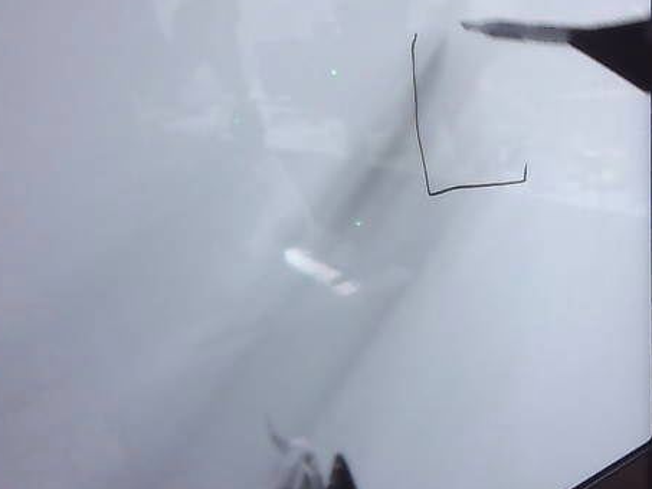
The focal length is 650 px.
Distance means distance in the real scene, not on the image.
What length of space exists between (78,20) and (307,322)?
265 mm

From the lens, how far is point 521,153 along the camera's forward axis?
0.578 meters

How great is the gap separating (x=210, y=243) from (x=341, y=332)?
138mm

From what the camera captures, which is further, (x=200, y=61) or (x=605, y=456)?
(x=605, y=456)

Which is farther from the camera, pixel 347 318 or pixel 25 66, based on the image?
pixel 347 318

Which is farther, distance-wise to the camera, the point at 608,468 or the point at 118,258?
the point at 608,468

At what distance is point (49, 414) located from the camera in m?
0.450

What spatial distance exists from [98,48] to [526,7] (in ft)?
1.136

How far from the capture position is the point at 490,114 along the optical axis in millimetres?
551

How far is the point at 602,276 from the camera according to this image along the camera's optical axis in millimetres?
669

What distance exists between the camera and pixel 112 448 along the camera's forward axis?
0.476 meters

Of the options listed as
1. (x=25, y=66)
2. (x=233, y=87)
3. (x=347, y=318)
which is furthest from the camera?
(x=347, y=318)

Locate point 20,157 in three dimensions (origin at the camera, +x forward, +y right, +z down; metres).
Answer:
(0.400, -0.178, -0.051)

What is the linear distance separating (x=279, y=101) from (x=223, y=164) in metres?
0.060

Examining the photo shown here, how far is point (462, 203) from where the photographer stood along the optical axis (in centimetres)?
56.2

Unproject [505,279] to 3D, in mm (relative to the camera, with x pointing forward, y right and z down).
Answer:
(607, 170, 34)

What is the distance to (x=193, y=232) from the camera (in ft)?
1.510

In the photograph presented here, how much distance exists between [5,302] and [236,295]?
0.478ft

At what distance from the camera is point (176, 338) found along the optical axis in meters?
0.475

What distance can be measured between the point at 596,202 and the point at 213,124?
0.399 meters

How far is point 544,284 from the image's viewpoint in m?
0.632

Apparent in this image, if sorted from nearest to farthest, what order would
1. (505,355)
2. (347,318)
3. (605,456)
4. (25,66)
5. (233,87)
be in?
(25,66) → (233,87) → (347,318) → (505,355) → (605,456)

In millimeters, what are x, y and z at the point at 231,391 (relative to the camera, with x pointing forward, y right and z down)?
(506, -71, 111)
